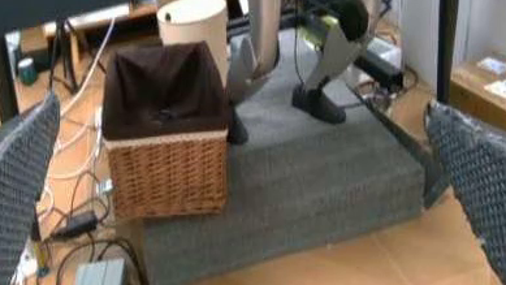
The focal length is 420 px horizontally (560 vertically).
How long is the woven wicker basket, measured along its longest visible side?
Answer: I make the woven wicker basket about 28.9 centimeters.
